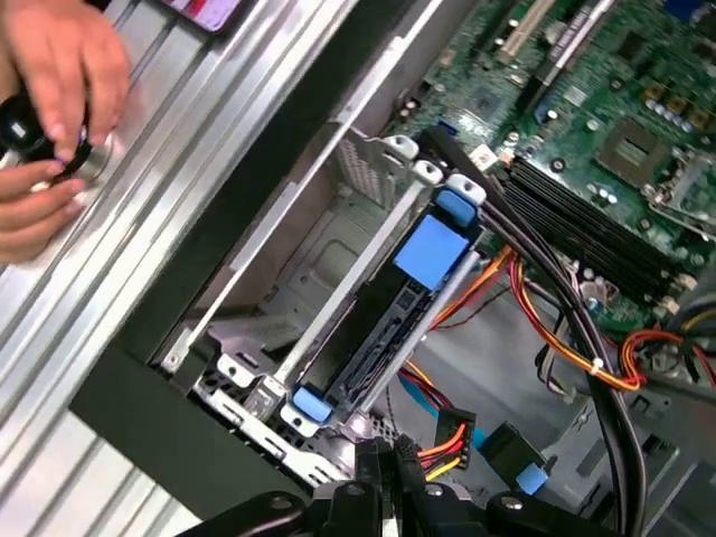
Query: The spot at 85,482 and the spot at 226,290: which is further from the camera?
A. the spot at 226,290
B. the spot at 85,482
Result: B.
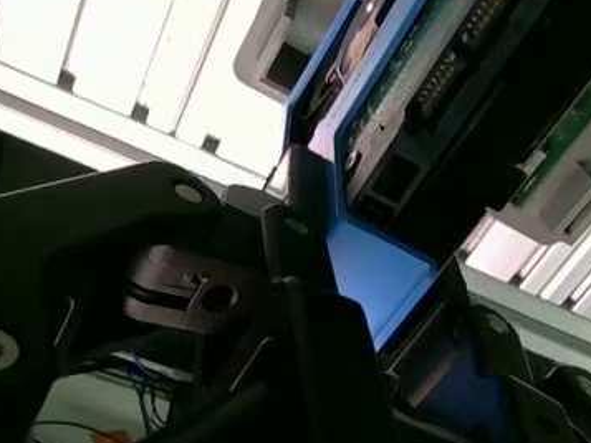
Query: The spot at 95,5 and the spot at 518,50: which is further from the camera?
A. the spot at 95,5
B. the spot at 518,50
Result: A.
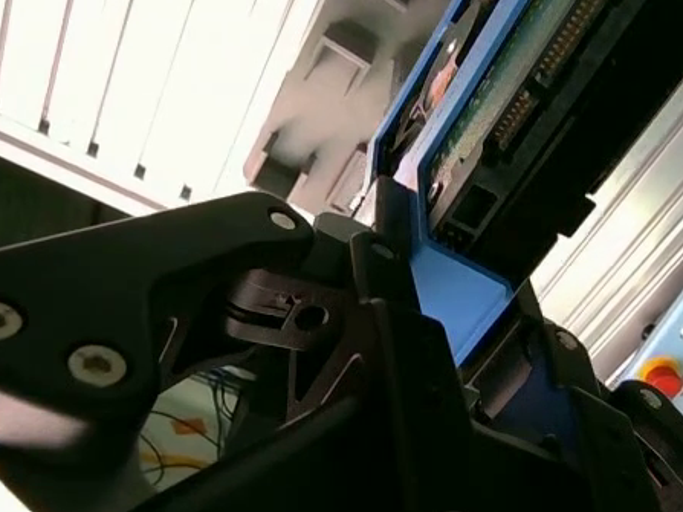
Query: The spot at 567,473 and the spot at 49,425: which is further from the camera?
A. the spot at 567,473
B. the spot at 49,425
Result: A.
